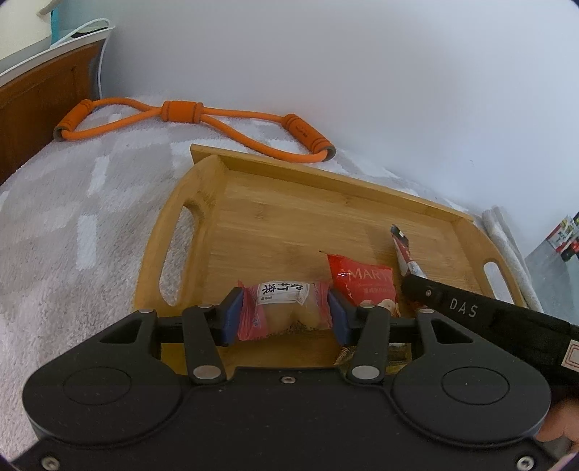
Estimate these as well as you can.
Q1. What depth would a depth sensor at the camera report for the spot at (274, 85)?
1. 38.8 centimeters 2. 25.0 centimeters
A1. 1

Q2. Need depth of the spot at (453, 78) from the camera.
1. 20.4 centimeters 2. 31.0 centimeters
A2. 2

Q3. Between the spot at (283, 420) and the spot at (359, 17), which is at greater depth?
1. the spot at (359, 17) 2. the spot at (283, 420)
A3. 1

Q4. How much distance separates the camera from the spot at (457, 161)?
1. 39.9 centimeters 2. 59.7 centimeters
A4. 1

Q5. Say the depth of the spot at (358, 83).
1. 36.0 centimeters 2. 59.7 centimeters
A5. 1

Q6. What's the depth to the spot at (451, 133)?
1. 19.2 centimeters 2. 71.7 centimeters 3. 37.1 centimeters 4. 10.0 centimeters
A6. 3

